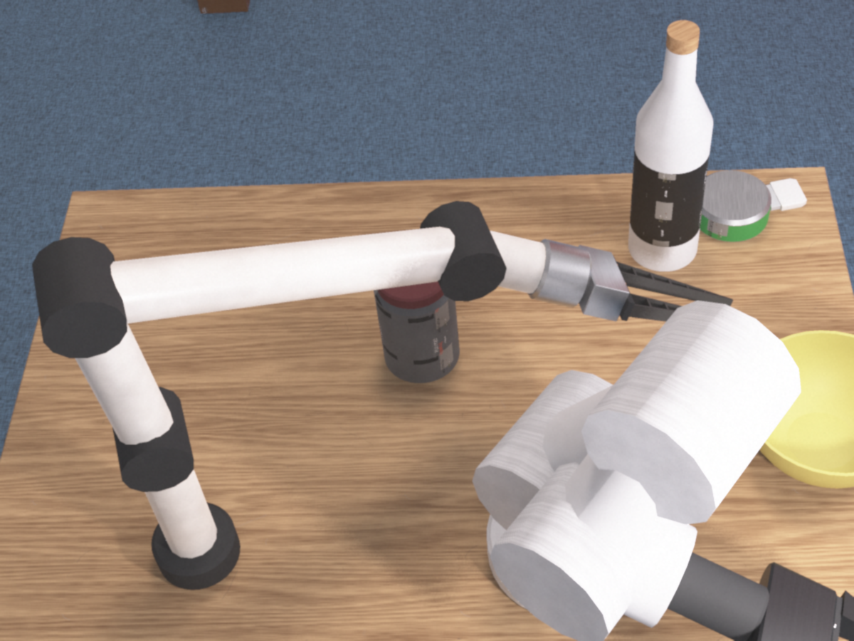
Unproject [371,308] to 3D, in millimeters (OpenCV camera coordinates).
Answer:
(-61, -13, 1455)

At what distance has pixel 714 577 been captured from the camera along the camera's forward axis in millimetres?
1014

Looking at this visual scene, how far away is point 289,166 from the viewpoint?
8.264 feet

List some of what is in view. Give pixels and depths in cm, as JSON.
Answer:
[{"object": "jar", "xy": [418, 331], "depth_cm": 131.2}, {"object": "plug", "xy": [786, 194], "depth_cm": 150.4}]

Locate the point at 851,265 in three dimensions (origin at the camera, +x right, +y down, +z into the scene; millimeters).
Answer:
(723, -94, 2267)

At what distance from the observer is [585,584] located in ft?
3.18

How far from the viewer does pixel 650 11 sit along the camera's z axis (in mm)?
2726

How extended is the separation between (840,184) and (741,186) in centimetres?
99.1

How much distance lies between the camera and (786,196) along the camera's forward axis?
1502mm

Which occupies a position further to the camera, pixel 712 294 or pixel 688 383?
pixel 712 294

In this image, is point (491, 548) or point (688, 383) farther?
point (491, 548)

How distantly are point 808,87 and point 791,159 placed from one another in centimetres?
20.0

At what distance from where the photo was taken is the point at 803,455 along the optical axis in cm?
129.4

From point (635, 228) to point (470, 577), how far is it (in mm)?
431

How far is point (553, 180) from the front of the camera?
1557 millimetres

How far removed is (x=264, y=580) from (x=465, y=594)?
0.19 m

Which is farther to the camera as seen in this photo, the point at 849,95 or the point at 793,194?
the point at 849,95

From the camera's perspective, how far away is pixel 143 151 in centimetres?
257.4
